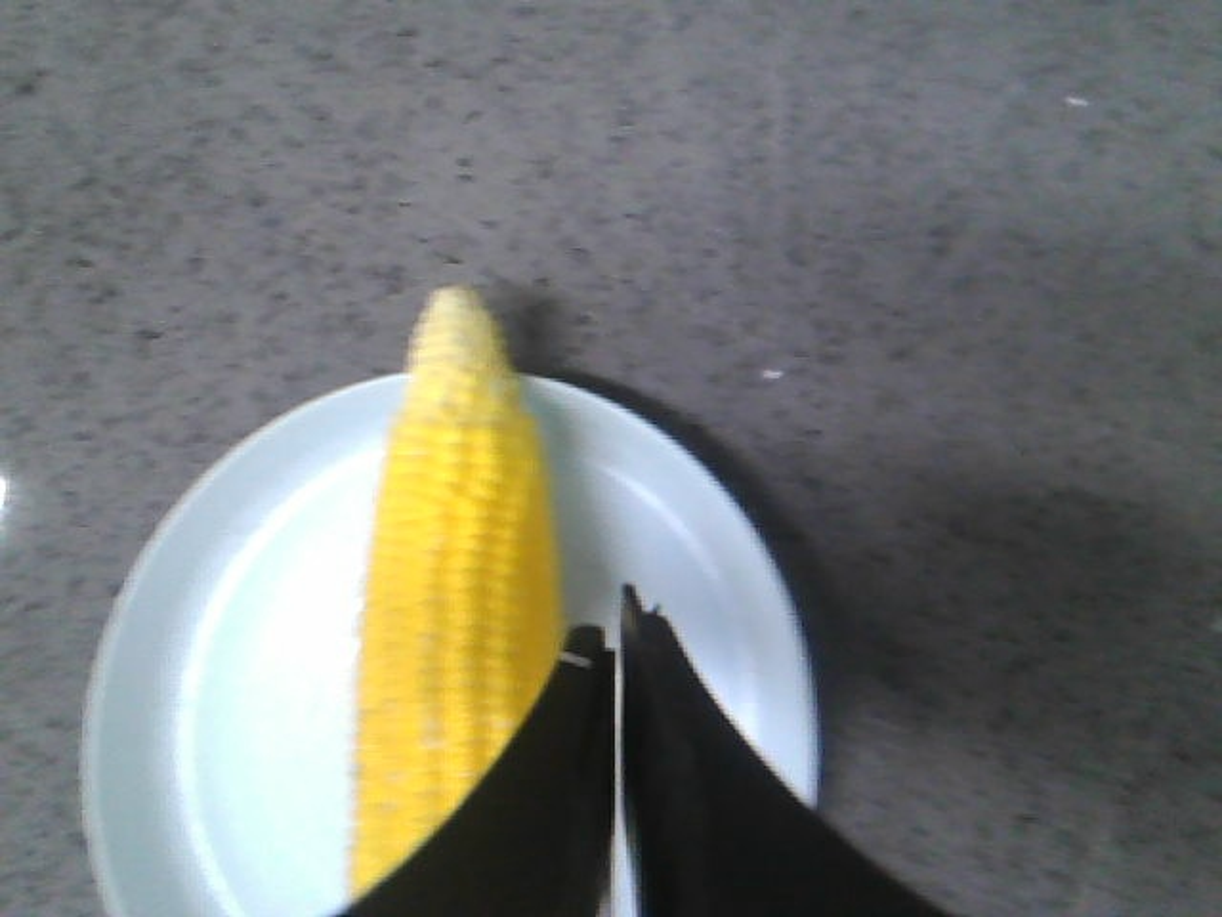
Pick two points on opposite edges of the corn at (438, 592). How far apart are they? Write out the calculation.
Real span: about 4.3 cm
Opposite edges: (368, 588), (558, 600)
Span in pixels = sqrt((558 - 368)^2 + (600 - 588)^2) = 190 px
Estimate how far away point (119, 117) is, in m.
0.28
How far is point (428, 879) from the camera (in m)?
0.07
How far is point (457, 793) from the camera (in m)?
0.18
